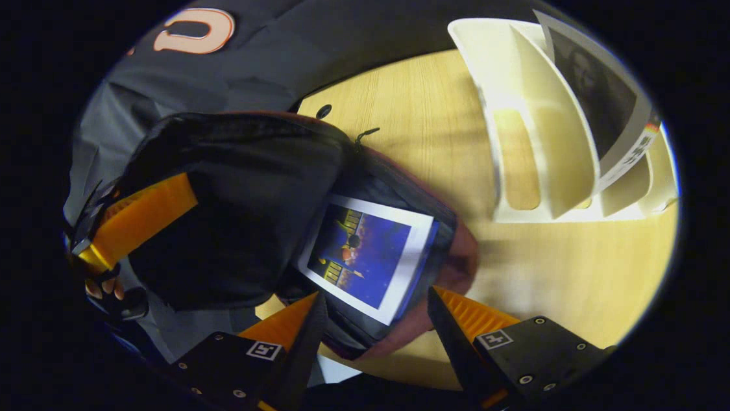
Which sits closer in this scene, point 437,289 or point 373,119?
point 437,289

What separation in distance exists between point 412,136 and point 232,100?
59.3 centimetres

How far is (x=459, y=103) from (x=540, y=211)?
0.237 meters

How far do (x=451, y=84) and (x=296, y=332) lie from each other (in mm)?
450

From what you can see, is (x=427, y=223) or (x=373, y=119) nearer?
(x=427, y=223)

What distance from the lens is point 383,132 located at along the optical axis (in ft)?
1.227

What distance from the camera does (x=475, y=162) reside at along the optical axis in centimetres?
26.8

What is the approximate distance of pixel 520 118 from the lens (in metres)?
0.228

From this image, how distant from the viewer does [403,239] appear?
0.262m

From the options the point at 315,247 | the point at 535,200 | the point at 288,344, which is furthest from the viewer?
the point at 315,247

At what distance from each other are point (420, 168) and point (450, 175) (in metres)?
0.050

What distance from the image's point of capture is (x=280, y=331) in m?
0.085

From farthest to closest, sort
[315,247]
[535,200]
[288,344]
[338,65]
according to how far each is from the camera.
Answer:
1. [338,65]
2. [315,247]
3. [535,200]
4. [288,344]

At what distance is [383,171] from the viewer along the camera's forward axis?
0.275 metres

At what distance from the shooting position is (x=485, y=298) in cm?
22.6

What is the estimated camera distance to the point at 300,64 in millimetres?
392

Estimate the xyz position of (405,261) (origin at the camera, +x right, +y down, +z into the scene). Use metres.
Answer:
(0.051, 0.080, 0.253)

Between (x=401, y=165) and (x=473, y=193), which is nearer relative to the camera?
(x=473, y=193)

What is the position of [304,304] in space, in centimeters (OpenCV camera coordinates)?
(-4.0, 7.3, 12.1)

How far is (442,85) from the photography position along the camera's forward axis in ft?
1.066

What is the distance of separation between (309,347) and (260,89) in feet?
2.290

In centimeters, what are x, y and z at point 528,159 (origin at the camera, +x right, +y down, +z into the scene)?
(22.5, -7.3, 22.0)

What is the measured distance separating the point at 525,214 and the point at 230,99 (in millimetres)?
814
